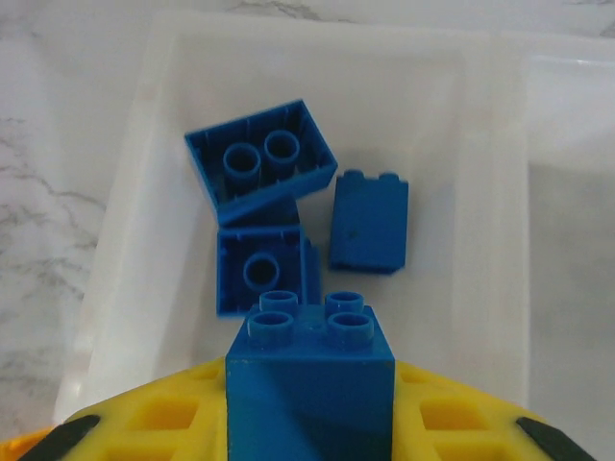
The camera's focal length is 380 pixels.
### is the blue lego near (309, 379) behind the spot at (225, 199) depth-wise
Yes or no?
No

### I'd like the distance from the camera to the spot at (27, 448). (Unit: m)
Around 0.160 m

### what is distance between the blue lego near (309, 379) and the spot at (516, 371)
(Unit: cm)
Around 6.5 cm

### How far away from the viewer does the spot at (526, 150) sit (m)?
Around 0.117 m

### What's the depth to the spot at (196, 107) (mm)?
Around 149 mm

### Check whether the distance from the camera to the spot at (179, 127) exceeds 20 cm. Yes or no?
No

